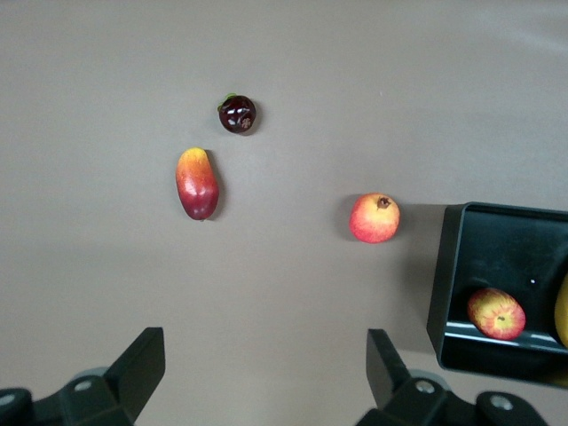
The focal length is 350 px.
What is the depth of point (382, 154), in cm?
56.8
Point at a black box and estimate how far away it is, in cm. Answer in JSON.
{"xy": [509, 248], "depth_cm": 55.3}
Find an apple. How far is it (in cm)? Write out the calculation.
Pixel: (375, 213)
Opposite edges: (368, 242), (380, 194)
Size in the image = √((380 - 368)² + (242 - 194)²) = 49 px
Real size ≈ 7.5 cm
Distance = focal length · real size / size in the image = 350 · 7.5 / 49 = 53.6 cm
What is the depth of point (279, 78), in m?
0.579
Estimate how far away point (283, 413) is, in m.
0.634
